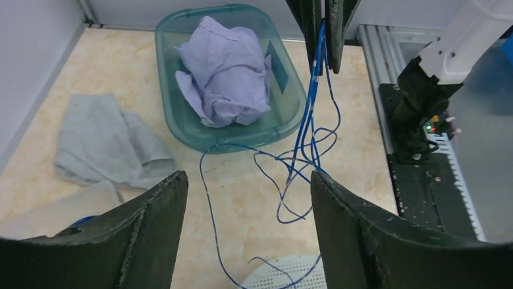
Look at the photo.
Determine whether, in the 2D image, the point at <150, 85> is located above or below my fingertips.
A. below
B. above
B. above

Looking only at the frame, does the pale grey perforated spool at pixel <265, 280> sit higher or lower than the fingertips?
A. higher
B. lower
B. lower

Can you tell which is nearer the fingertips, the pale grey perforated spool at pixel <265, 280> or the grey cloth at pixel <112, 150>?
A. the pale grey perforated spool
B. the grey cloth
A. the pale grey perforated spool

